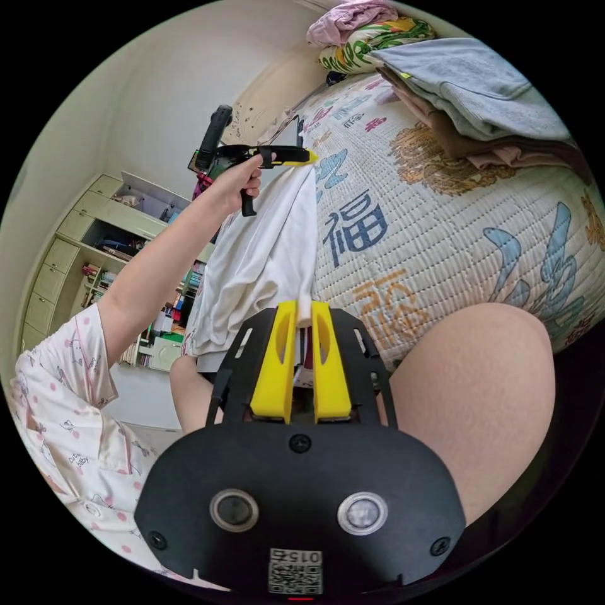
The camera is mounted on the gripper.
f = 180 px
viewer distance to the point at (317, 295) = 22.2 cm
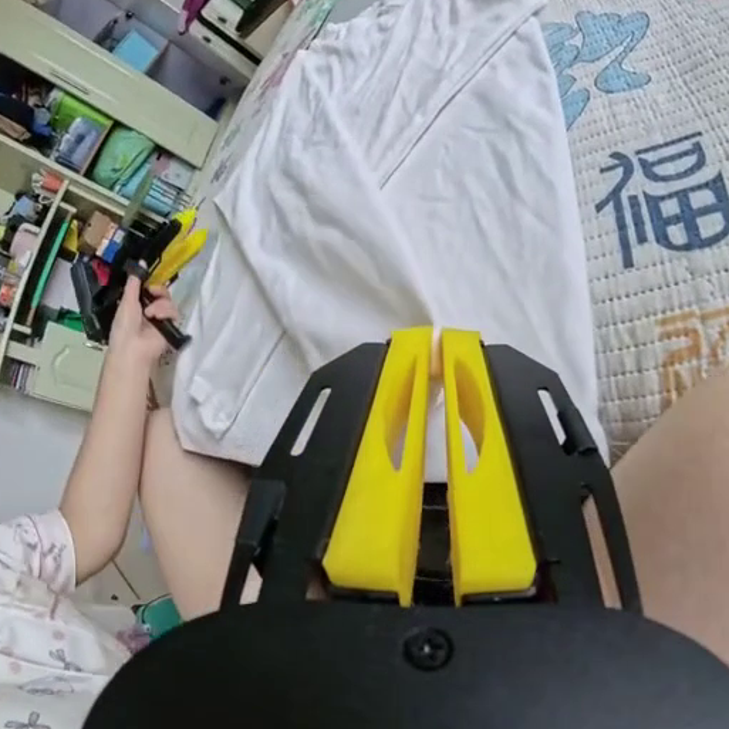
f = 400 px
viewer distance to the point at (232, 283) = 55.2 cm
